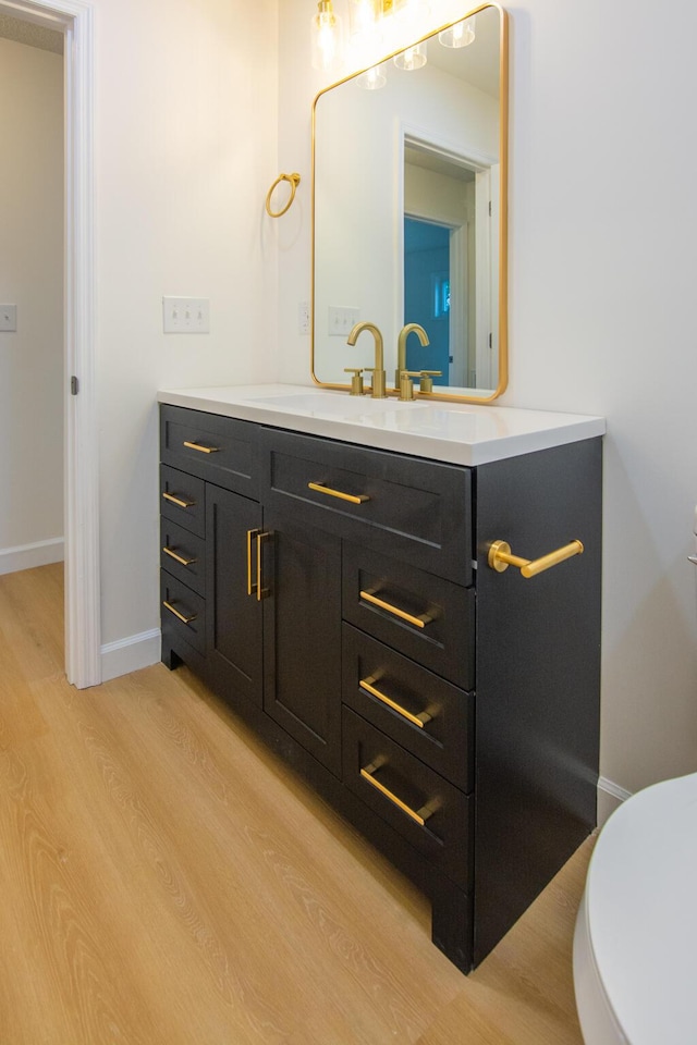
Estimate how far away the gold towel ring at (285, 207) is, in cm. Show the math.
Endpoints: (290, 173), (272, 219)
Real size ≈ 16.0 cm
Apparent size = √((290 − 272)² + (219 − 173)²) = 49 px
Focal length ≈ 660 px
Distance from the camera = focal length × real size ÷ apparent size = 660 × 16.0 ÷ 49 = 215.5 cm
